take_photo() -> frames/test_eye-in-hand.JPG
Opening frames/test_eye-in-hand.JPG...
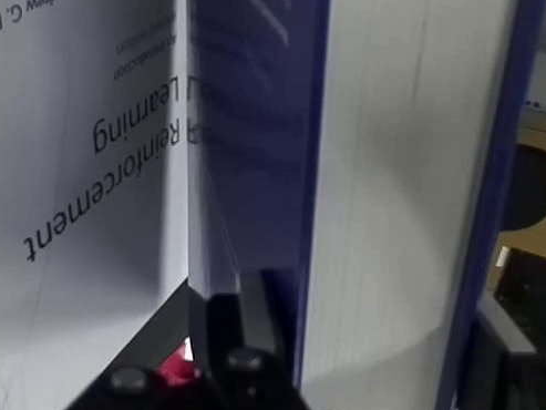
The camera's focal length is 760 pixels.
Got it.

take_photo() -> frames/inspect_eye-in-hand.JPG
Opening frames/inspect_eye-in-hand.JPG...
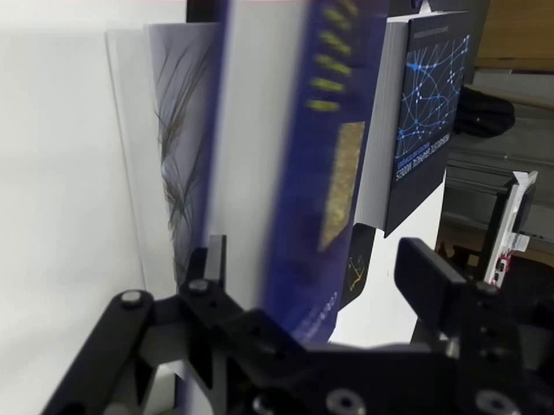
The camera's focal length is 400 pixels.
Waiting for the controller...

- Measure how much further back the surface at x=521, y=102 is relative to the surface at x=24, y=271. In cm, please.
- 304.7 cm
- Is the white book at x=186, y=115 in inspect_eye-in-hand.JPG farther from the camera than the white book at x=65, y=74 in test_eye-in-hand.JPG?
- no
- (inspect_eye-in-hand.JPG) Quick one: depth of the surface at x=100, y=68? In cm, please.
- 19.6 cm
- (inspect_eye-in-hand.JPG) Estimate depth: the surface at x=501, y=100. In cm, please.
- 303.6 cm
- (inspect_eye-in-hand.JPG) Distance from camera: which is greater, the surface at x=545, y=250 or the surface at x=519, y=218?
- the surface at x=545, y=250
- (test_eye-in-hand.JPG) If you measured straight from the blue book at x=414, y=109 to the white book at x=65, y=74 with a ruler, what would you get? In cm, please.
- 13.6 cm
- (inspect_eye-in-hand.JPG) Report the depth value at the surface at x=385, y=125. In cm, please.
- 42.1 cm
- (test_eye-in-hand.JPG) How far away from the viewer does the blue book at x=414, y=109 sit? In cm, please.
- 13.3 cm
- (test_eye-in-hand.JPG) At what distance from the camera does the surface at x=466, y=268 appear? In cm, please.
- 14.6 cm
